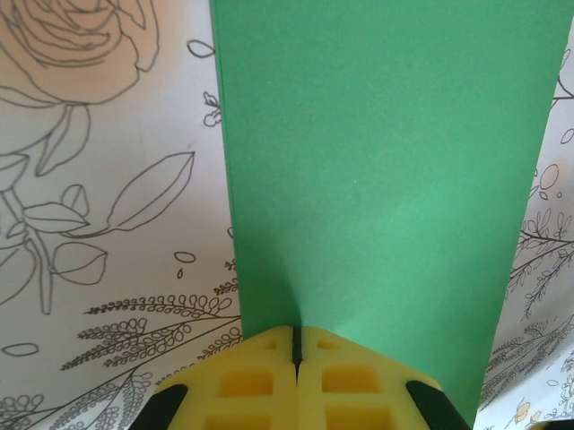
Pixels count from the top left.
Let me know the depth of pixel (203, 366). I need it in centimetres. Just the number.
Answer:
7.0
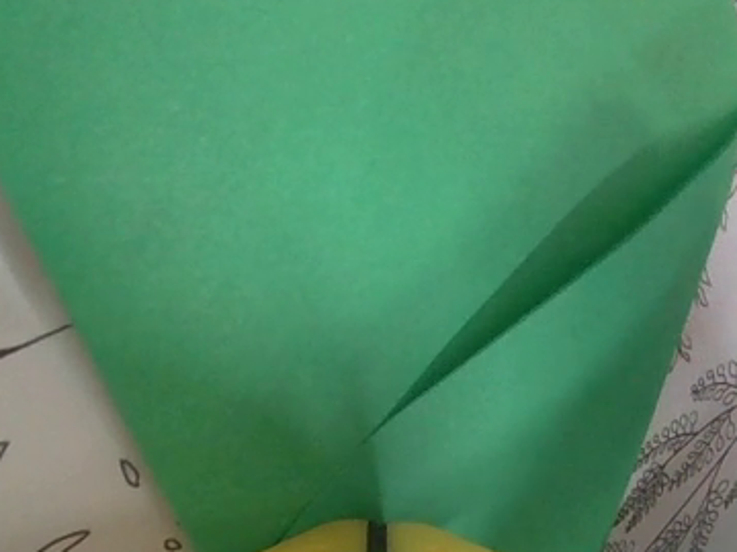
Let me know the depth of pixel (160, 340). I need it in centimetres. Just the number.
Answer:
7.6
